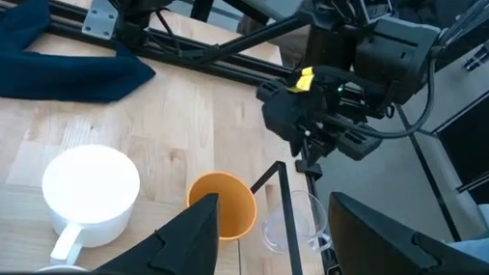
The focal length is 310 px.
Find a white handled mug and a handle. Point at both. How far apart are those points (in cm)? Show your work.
White handled mug: at (92, 177), depth ≈ 30.7 cm
Handle: at (66, 252), depth ≈ 27.0 cm
Offset in the image plane ≈ 6.3 cm
Depth offset = 30.7 − 27.0 = 3.7 cm
Total distance = √(offset in the image plane² + depth offset²) = √(6.3² + 3.7²) = 7.3 cm
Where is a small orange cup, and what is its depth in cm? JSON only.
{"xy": [220, 183], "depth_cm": 36.7}
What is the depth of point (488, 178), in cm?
218.7
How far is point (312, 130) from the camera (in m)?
0.40
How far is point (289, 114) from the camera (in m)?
0.36
